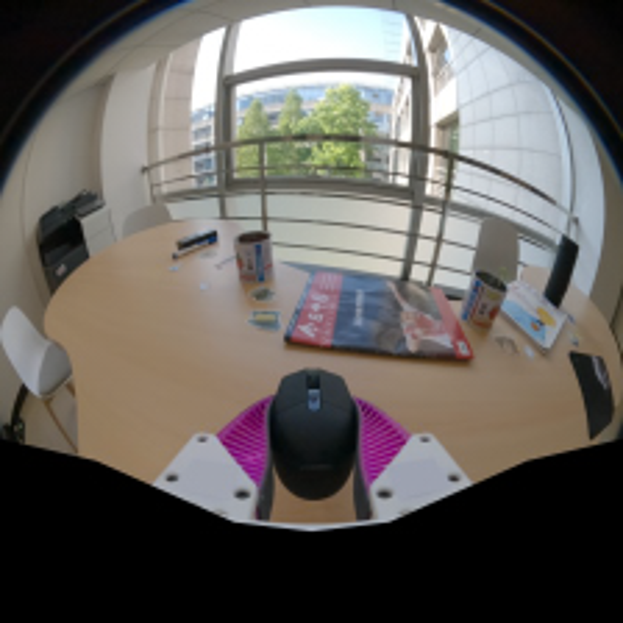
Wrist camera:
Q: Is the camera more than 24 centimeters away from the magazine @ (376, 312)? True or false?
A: true
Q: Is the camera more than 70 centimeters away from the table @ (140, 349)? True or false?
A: false
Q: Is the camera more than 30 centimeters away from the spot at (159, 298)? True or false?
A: true
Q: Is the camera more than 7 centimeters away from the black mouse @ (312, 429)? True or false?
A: true
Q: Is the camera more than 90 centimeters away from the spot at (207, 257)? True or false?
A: false
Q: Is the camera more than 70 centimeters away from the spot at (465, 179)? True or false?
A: true
